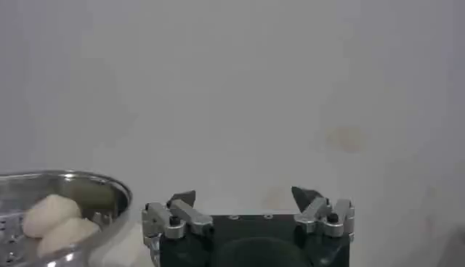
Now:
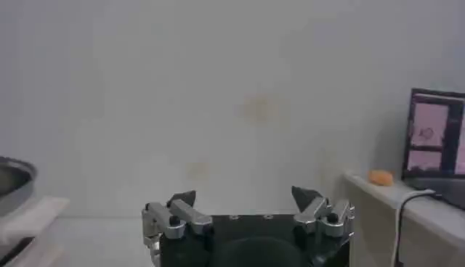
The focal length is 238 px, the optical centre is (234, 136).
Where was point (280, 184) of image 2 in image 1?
[371, 226]
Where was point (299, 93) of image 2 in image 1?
[401, 121]
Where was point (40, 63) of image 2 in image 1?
[141, 90]
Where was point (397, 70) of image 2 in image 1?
out of view
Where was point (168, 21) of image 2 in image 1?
[254, 46]
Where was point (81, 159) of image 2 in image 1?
[167, 177]
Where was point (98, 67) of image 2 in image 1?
[187, 93]
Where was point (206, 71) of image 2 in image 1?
[290, 96]
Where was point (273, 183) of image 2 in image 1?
[362, 224]
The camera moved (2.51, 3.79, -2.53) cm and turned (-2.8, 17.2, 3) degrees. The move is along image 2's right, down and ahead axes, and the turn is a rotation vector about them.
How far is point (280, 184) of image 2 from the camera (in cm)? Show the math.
Match in image 1: (371, 226)
Lens distortion: small
Corrected for the turn = (371, 226) rotated by (2.8, -17.2, -3) degrees = (290, 199)
Disparity in y = 199 - 184 = 15 px
Pixels from centre = 199 - 136 = 63 px
Depth = (focal length * move down - pixels from centre * move ahead) / disparity = (238 * 3.79 - 63 * (-2.53)) / 15 = (902.02 - (-159.39)) / 15 = 1061.41 / 15 = 70.8 cm
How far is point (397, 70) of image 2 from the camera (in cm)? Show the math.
Match in image 1: out of view, so can't triangulate
Depth by eye ~ 69.0 cm
